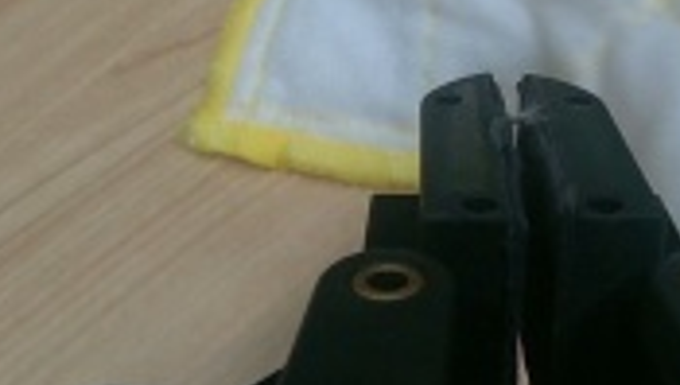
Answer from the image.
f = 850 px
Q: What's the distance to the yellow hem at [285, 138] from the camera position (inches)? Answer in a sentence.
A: The camera is separated from the yellow hem at [285, 138] by 6.8 inches.
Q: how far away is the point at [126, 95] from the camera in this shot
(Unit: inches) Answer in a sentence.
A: The photo places the point at [126, 95] at a depth of 7.4 inches.
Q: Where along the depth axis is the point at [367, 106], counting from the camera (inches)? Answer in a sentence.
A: Looking through the camera, the point at [367, 106] is about 6.7 inches away.
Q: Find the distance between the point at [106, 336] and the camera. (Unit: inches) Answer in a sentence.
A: In camera coordinates, the point at [106, 336] has a depth of 6.4 inches.
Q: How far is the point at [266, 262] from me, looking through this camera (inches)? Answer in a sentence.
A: The distance between the lens and the point at [266, 262] is 6.4 inches.
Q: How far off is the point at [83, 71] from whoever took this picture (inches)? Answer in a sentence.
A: Along the camera's viewing axis, the point at [83, 71] is 7.6 inches out.
